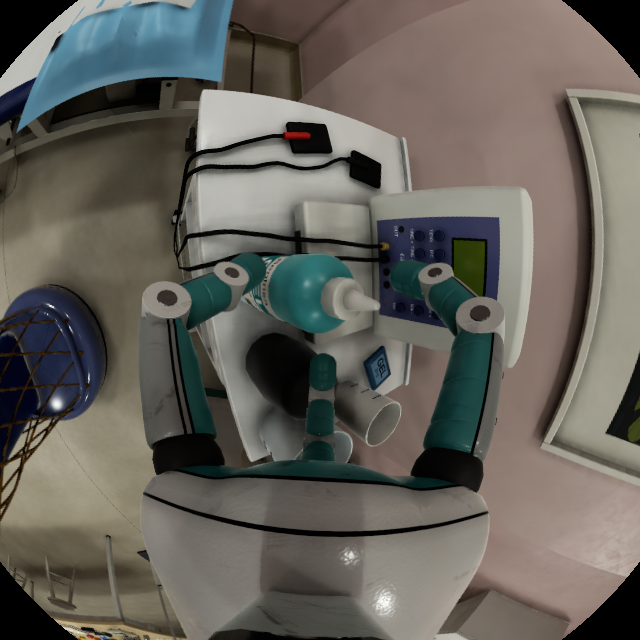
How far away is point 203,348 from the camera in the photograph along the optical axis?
106.9cm

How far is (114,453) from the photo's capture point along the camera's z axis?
825 mm

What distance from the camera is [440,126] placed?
0.345 meters

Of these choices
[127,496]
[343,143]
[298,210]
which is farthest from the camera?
[127,496]

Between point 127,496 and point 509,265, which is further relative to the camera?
point 127,496

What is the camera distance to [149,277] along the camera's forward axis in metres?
0.858

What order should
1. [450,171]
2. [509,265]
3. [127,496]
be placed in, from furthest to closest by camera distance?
1. [127,496]
2. [450,171]
3. [509,265]

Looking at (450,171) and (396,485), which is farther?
(450,171)

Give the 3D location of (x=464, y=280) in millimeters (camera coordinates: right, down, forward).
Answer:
(150, -41, 217)

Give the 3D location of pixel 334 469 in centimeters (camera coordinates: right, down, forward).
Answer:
(0.2, 2.2, 3.1)

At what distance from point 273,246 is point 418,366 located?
473 millimetres

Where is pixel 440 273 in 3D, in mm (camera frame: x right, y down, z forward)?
(51, -20, 93)

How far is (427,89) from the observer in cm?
32.2

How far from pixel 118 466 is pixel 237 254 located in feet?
4.943

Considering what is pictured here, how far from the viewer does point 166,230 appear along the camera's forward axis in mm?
856

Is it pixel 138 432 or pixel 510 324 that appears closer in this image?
pixel 510 324

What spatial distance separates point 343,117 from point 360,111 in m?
0.373

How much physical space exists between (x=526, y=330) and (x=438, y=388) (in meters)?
0.260

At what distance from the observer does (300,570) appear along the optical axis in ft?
0.054

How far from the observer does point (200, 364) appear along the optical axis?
3.518 feet

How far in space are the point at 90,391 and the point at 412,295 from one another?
112.0cm

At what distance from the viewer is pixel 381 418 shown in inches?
13.47

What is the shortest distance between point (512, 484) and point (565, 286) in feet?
1.517
